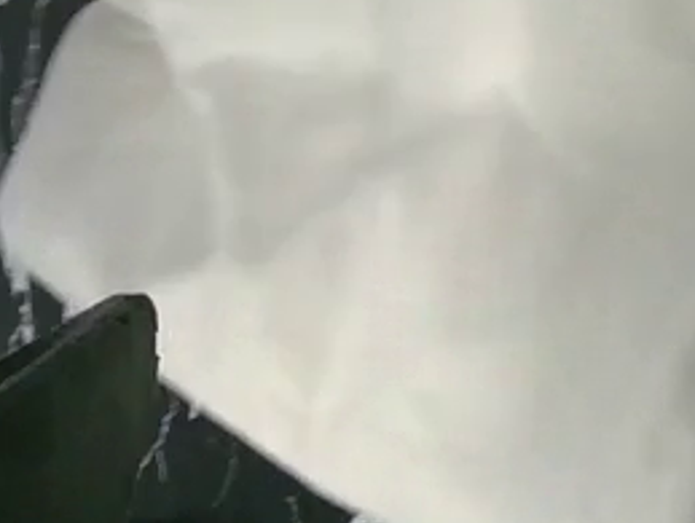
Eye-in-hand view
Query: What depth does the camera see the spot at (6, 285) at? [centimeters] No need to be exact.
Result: 45 centimeters
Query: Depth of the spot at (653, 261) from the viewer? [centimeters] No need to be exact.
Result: 19 centimeters
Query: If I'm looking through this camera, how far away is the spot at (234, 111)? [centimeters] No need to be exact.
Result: 27 centimeters
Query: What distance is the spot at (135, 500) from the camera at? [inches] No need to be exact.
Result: 15 inches
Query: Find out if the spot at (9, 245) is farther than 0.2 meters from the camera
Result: Yes
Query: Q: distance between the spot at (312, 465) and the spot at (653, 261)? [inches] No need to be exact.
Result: 4 inches
